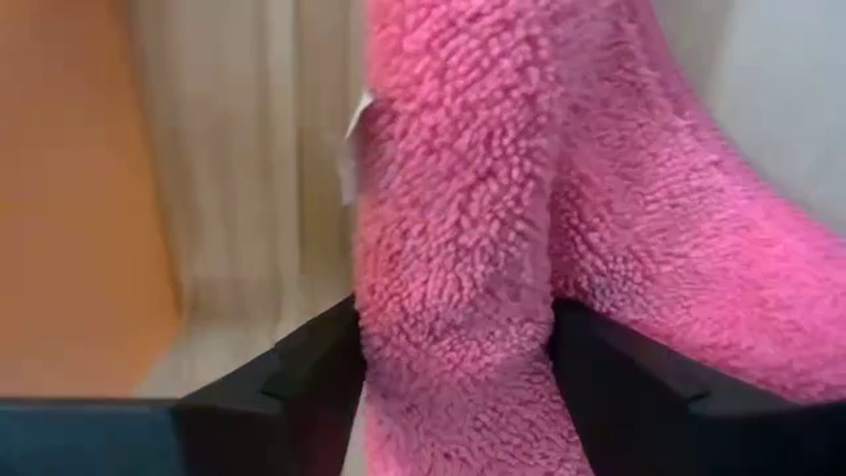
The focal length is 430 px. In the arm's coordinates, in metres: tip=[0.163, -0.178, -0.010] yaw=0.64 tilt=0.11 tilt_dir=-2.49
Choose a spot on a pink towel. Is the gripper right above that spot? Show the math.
Pink towel: pixel (489, 238)
Going straight down, the gripper lands at: (465, 316)
Offset right in the picture ≈ 0.005 m
Offset up in the picture ≈ 0.026 m
Picture right, in the arm's axes = (cos(yaw), sin(yaw)) = (cos(0.64), sin(0.64)) = (0.802, 0.597)
Picture up, in the arm's axes = (-sin(yaw), cos(yaw)) = (-0.597, 0.802)
Move = offset right × picture right + offset up × picture up = 0.005 × (0.802, 0.597) + 0.026 × (-0.597, 0.802) = (-0.012, 0.024) m
New position = tip + move = (0.163, -0.178) + (-0.012, 0.024) = (0.151, -0.154) m
Length of the move = √((-0.012)² + 0.024²) = 0.027 m
Lined up (within 0.02 m)? 0.027 ≥ 0.02, so no
